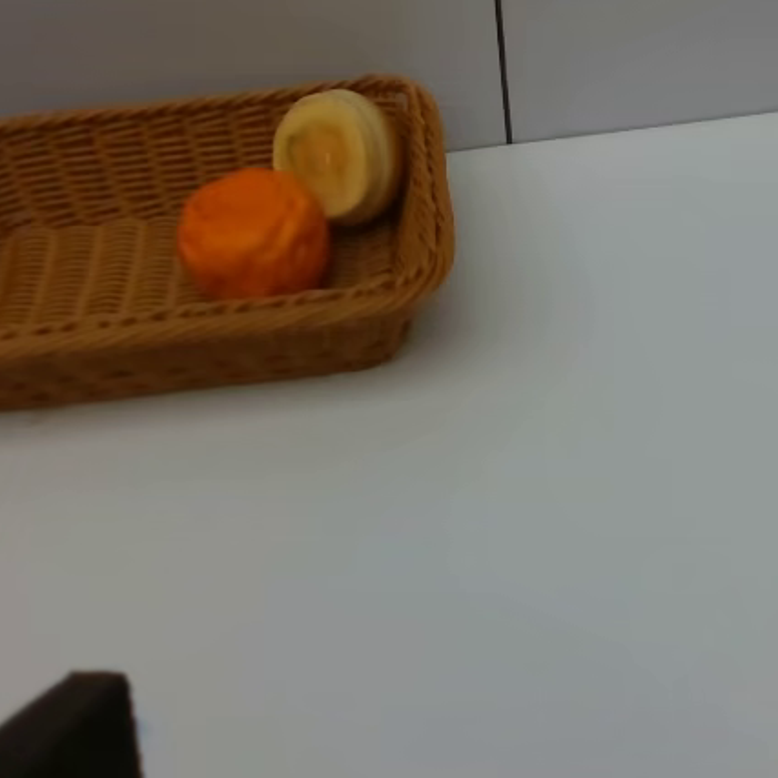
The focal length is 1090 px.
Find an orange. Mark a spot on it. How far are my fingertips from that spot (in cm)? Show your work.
Where the fingertips would meet: at (536, 719), depth: about 12.0 cm
Orange: at (252, 230), depth: about 52.8 cm
Forward = object depth - fingertip depth = 52.8 - 12.0 = 40.8 cm
Right of the fingertips: about -12.0 cm
Down from the fingertips: about -13.0 cm
Straight-line distance = sqrt(forward^2 + right^2 + down^2) = sqrt(40.8^2 + (-12.0)^2 + (-13.0)^2) = 44.5 cm
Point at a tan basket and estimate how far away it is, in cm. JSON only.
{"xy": [53, 294], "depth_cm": 59.2}
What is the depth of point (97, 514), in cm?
49.5
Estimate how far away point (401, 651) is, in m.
0.43
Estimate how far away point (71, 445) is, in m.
0.53
